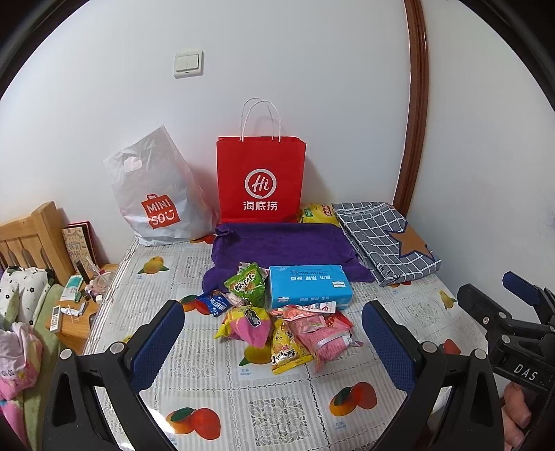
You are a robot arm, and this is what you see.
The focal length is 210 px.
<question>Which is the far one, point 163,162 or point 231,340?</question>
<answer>Point 163,162</answer>
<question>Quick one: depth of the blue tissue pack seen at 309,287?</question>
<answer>~38.1 cm</answer>
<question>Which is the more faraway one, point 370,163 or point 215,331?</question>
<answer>Point 370,163</answer>
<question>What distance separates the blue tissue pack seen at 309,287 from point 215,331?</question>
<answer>~18.9 cm</answer>
